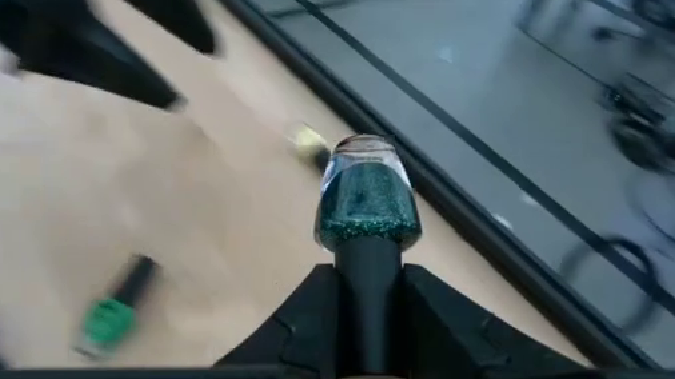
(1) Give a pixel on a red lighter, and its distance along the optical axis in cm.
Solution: can't see any red lighter
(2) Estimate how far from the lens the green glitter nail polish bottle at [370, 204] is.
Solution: roughly 10.4 cm
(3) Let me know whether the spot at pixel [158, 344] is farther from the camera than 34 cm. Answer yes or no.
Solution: no
